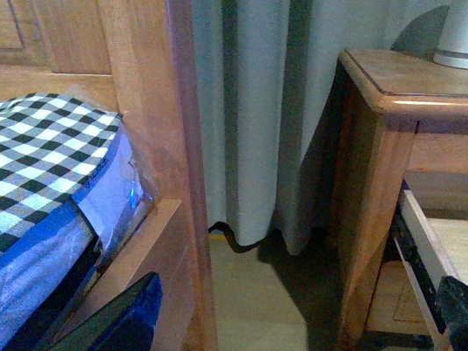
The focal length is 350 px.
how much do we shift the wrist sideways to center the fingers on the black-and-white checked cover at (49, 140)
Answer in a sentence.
Centering the tool tip on the black-and-white checked cover calls for a sideways translation of 171 mm to the left.

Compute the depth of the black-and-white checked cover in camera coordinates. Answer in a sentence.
The image puts the black-and-white checked cover at a depth of 258 mm.

